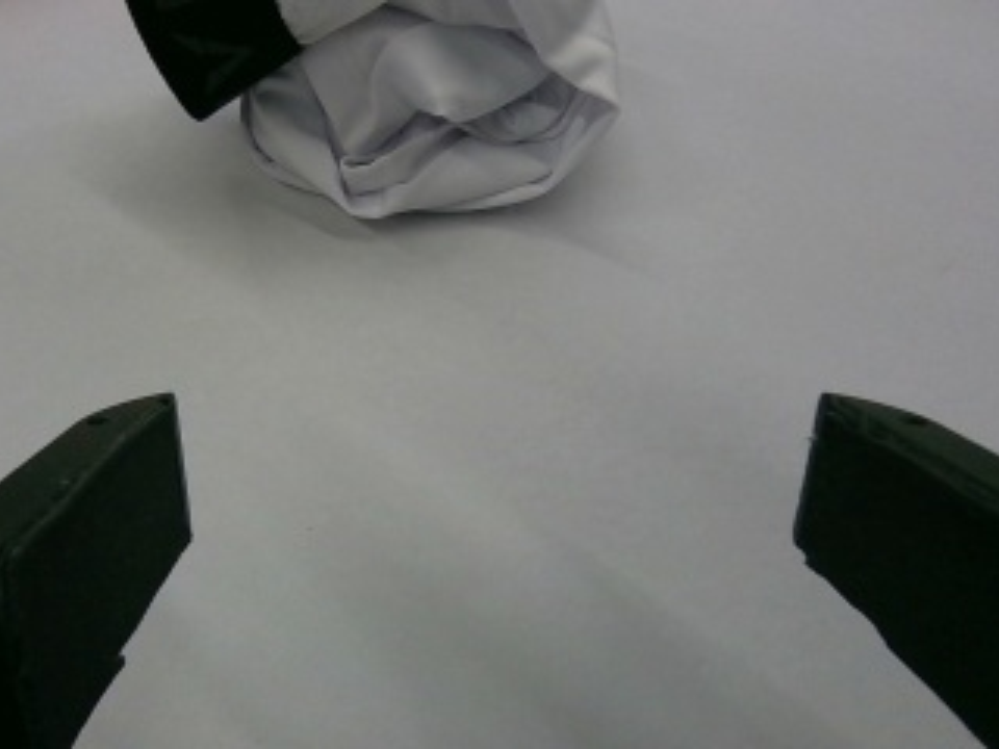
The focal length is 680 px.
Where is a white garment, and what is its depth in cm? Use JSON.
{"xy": [441, 107], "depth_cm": 17.6}
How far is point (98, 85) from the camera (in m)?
0.262
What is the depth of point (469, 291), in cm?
18.4
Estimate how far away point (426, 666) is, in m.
0.121
